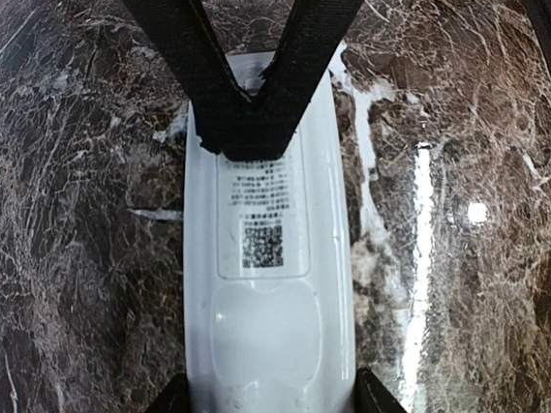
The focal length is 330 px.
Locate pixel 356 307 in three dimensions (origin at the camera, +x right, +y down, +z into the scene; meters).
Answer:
(0.026, 0.032, 0.101)

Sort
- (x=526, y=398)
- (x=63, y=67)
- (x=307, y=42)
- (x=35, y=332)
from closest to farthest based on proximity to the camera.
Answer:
(x=307, y=42)
(x=526, y=398)
(x=35, y=332)
(x=63, y=67)

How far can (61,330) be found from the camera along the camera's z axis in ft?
0.351

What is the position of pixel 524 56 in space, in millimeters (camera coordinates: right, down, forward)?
(121, -73, 118)

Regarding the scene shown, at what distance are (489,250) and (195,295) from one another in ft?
0.326

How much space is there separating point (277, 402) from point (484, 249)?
8.6 cm

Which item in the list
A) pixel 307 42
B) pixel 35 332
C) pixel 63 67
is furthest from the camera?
pixel 63 67

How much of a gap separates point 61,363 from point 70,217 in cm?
6.1

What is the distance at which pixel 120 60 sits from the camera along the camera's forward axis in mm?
135

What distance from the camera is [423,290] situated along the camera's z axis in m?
0.100

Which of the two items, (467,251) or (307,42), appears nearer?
(307,42)

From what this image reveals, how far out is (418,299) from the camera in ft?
0.327

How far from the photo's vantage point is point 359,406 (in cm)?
8.3

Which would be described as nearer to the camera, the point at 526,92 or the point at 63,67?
the point at 526,92

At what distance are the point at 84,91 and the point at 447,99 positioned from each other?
160mm

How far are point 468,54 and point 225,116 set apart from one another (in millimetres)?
117

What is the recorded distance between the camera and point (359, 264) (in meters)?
0.104

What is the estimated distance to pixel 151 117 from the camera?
0.410ft

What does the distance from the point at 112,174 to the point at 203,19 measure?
3.05 inches

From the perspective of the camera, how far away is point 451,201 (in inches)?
4.18

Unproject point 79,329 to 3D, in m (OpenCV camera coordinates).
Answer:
(-0.075, 0.047, 0.107)

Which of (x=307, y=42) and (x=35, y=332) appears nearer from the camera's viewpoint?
(x=307, y=42)

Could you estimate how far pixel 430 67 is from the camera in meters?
0.120
